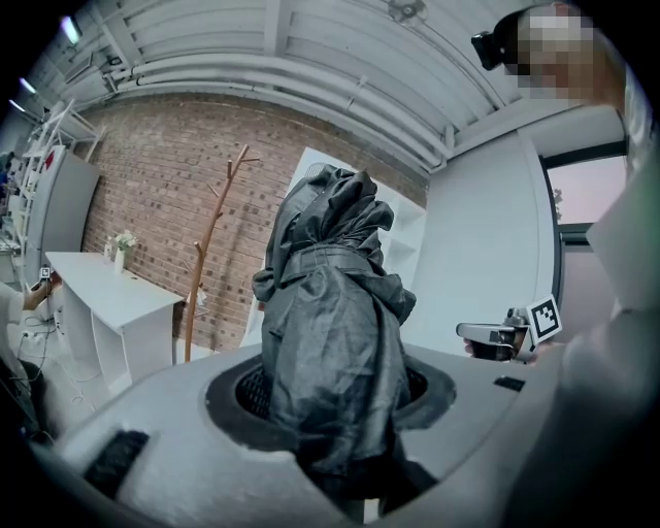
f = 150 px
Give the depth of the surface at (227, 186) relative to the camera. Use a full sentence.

From the lens, the surface at (227, 186) is about 615 mm away.

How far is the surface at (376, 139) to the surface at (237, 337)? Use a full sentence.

The vector from the surface at (376, 139) to the surface at (237, 337) has a length of 2086 mm.

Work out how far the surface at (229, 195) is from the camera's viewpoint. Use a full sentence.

The surface at (229, 195) appears at a camera distance of 944 mm.

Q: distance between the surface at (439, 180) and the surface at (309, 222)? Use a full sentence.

The 3D distance between the surface at (439, 180) and the surface at (309, 222) comes to 1940 mm.

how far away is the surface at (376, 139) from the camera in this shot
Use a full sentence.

The depth of the surface at (376, 139) is 1219 mm.

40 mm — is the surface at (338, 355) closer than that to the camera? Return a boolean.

False

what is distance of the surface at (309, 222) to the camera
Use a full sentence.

The surface at (309, 222) is at a depth of 95 mm.

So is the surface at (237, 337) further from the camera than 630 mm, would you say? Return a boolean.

True

